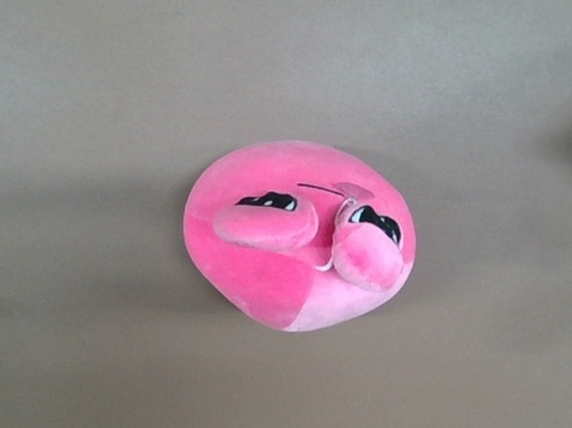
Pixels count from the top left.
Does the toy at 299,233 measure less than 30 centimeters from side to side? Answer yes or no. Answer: yes
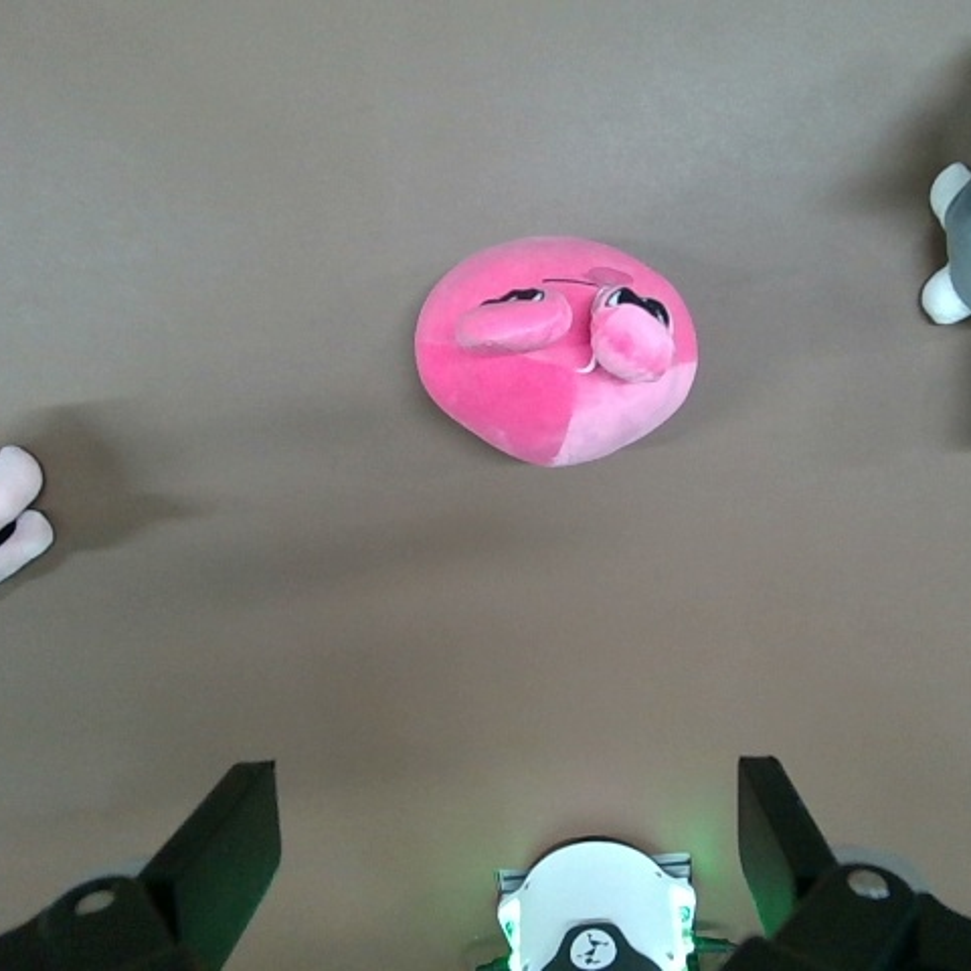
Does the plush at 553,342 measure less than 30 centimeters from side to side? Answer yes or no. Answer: yes
